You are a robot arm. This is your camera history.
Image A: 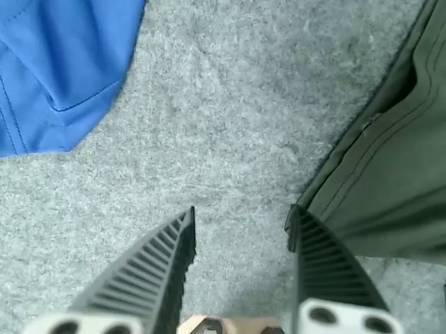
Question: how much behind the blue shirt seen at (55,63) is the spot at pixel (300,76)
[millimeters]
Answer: Approximately 35 mm.

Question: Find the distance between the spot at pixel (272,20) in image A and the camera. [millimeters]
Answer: Approximately 178 mm.

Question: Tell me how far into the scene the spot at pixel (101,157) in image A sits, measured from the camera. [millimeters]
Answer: Approximately 197 mm.

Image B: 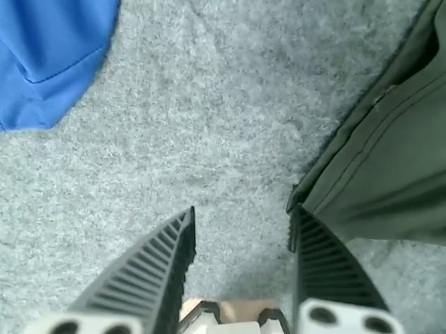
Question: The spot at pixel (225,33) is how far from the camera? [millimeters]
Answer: Approximately 164 mm.

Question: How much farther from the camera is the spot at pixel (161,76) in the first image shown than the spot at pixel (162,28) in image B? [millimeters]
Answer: 25 mm.

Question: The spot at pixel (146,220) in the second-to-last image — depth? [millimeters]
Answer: Approximately 211 mm.

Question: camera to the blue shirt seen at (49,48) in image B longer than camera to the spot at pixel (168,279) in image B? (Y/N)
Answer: Y.

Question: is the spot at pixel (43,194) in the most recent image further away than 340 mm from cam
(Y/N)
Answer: N.

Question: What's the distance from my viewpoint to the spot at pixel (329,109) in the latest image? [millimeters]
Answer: Approximately 184 mm.

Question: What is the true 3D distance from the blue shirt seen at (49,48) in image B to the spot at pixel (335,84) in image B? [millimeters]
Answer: Approximately 145 mm.

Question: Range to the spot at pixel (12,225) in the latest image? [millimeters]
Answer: Approximately 194 mm.

